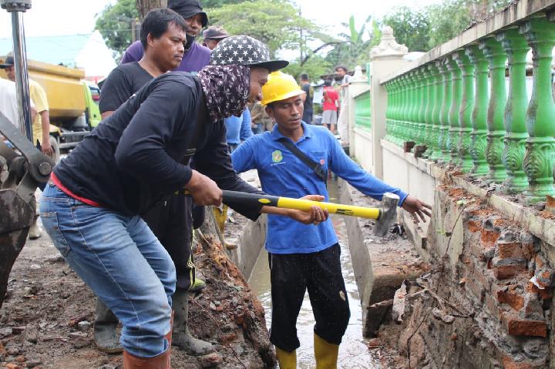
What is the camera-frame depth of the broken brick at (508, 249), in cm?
311.3
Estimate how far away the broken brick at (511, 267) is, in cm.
312.7
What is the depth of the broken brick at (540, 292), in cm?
280.1
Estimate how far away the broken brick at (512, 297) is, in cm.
302.3
